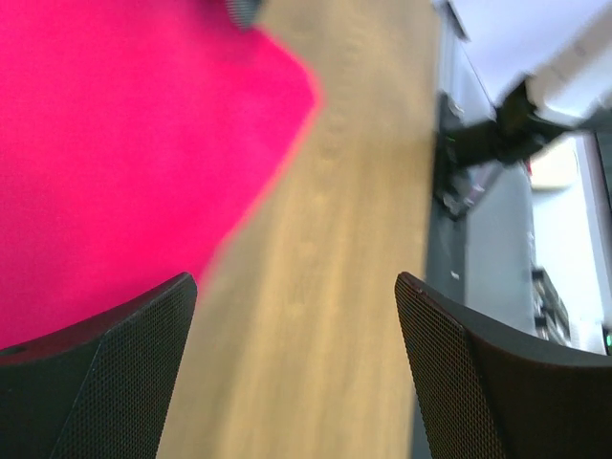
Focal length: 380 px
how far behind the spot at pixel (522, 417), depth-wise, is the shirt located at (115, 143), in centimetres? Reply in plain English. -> Roughly 12.1 cm.
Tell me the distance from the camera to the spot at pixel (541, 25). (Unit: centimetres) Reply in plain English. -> Close to 69.7 cm.
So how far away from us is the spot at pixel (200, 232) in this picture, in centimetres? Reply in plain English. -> Roughly 21.3 cm.
